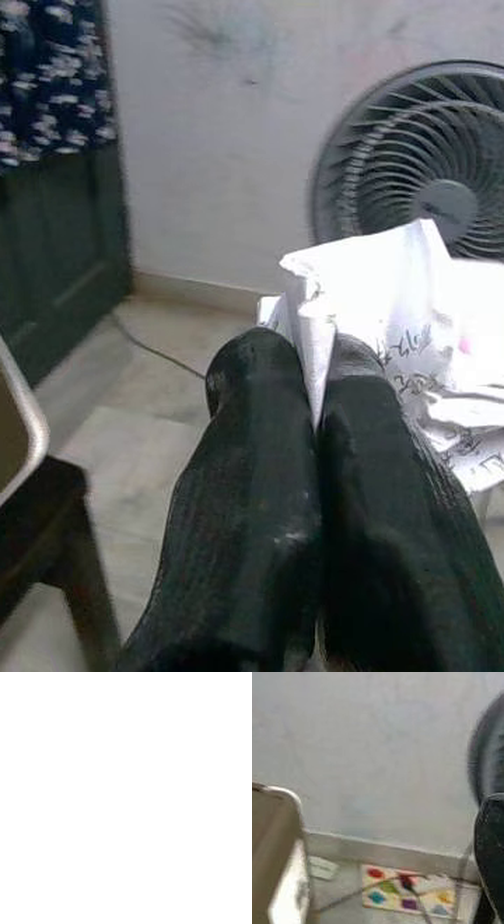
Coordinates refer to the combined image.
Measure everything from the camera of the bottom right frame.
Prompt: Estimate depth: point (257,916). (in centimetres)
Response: 30.2 cm

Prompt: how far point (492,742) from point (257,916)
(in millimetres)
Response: 453 mm

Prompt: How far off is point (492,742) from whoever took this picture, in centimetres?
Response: 67.9 cm

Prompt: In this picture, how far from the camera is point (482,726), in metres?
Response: 0.712 m

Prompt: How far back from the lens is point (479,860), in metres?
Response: 0.108 m

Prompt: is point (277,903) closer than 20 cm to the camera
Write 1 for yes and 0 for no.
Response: 0

